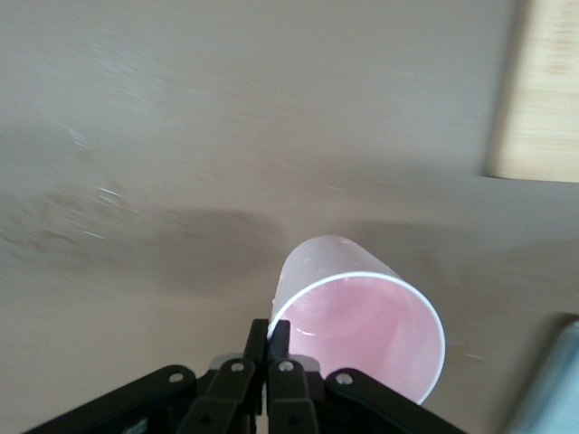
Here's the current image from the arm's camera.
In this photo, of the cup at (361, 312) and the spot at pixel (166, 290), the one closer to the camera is the cup at (361, 312).
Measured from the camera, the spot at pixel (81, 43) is 269 millimetres away.
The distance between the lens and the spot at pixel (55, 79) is 274 millimetres.
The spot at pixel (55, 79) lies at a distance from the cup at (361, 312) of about 291 millimetres.
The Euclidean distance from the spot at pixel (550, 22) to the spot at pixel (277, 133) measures 232 millimetres.
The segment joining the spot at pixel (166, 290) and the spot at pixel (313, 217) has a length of 152 millimetres.
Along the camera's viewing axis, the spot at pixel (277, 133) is 294 millimetres out.
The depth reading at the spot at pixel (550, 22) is 274 millimetres.
